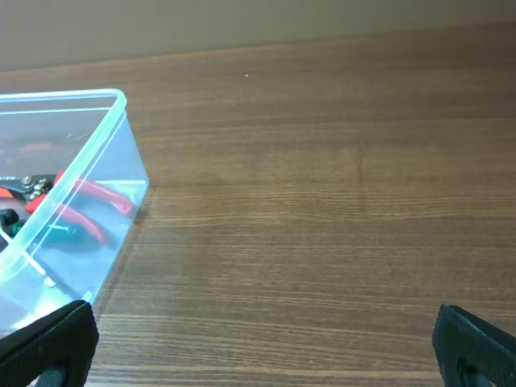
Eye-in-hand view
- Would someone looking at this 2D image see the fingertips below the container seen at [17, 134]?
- Yes.
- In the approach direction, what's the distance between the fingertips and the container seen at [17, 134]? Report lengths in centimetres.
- ~27.6 centimetres.
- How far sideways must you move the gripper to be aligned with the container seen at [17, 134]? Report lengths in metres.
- Left 0.257 metres.
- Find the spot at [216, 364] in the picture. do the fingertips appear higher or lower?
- Higher.
